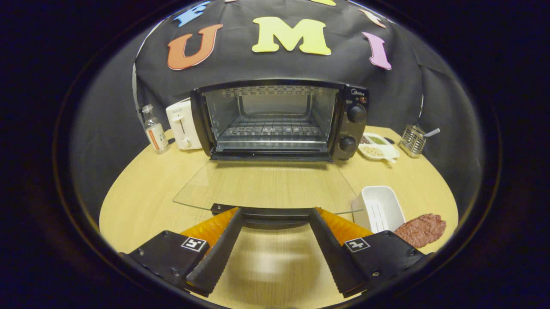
farther from camera (the white rectangular dish near (380,208) vs pixel (381,131)):
pixel (381,131)
the black toaster oven near (350,124) or the divided snack plate near (378,147) in front:
the black toaster oven
farther from camera (pixel (379,92) vs the white toaster near (184,124)):
pixel (379,92)
the white toaster near (184,124) to the divided snack plate near (378,147) dist:
58.3 centimetres
depth to pixel (169,153):
36.4 centimetres
pixel (245,70) z distance from camera:
45.9 centimetres
deeper of pixel (302,139) and pixel (164,119):
pixel (164,119)
real distance the black toaster oven near (350,124) to pixel (164,119):
81.0 centimetres
